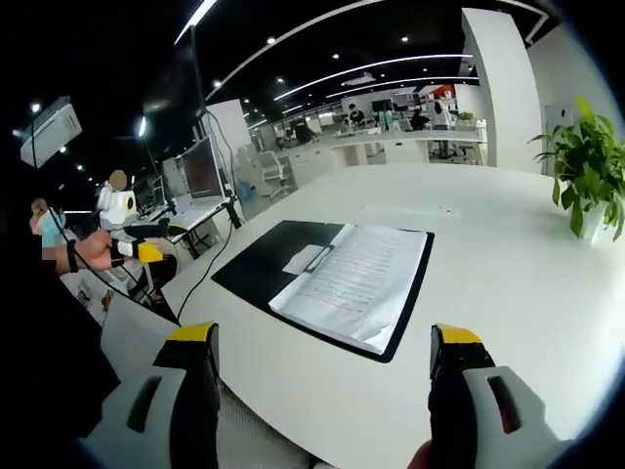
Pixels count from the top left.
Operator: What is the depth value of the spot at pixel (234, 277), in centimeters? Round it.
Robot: 48 centimeters
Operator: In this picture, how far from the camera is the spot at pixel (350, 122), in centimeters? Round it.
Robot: 480 centimeters
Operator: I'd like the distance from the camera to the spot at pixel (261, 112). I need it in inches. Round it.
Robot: 171 inches
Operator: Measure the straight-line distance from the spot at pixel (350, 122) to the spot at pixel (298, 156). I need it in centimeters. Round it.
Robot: 285 centimeters
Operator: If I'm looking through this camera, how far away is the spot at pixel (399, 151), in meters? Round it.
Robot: 2.17 meters
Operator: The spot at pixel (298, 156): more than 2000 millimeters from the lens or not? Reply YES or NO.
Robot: YES
